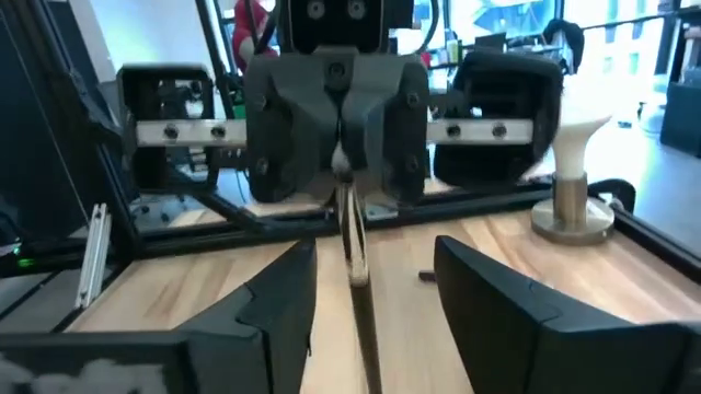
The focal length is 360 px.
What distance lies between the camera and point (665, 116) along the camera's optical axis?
280.1 cm

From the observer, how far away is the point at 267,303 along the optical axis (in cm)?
6.6

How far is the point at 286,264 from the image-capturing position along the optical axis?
8.4 cm

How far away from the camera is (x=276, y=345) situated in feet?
0.210

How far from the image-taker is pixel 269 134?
0.138 meters

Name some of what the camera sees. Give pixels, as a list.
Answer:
- thin dark makeup brush (353, 246)

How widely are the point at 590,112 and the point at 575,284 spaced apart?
19.5 cm

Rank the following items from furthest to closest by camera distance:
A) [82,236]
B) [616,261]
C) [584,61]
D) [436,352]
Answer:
[584,61] → [82,236] → [616,261] → [436,352]

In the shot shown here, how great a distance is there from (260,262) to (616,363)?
516mm

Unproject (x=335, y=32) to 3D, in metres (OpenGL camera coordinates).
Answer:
(-0.006, 0.076, -0.166)

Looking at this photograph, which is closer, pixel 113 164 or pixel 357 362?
pixel 357 362

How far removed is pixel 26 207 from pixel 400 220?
2.012 ft

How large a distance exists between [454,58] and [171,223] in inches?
137.07

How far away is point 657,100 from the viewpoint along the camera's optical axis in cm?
334.1

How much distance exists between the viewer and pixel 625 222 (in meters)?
0.455

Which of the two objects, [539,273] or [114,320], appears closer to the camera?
[539,273]

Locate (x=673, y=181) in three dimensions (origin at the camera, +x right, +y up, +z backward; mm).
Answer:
(2107, 86, -2286)

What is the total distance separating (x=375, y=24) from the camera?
165 millimetres
